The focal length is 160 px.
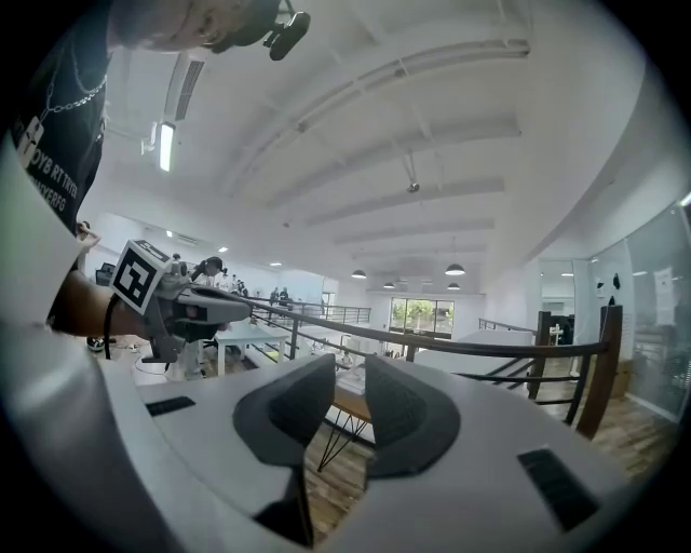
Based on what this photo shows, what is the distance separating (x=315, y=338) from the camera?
179.7 cm

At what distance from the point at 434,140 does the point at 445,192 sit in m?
1.515

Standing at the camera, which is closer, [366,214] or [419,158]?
[419,158]

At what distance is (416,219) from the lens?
458.6 cm

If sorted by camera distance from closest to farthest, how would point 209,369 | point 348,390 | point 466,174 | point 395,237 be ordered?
point 348,390 < point 209,369 < point 466,174 < point 395,237

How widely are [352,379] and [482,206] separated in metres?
4.745

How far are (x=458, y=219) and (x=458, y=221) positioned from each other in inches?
7.07

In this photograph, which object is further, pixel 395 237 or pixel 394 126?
pixel 395 237

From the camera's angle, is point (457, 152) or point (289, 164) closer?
point (457, 152)

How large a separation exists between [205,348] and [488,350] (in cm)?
404.4

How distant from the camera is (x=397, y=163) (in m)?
2.681

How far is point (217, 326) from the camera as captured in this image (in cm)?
19.7

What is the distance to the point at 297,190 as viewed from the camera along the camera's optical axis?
3.712 m

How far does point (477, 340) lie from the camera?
1.992m

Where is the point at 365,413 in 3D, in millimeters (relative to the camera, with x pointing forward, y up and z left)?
(645, -666, -88)

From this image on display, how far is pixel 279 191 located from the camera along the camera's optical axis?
12.764ft

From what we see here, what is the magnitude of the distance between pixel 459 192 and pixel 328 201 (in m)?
3.282

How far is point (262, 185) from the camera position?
3576 mm

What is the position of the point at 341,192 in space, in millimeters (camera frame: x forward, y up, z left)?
(3859, 2078, 140)

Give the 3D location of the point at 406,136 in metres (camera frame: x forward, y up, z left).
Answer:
(2.082, 2.239, -0.957)

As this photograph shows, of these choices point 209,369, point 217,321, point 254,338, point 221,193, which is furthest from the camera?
point 221,193

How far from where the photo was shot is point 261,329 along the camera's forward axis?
6.121 feet

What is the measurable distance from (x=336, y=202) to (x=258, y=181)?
2.114 m
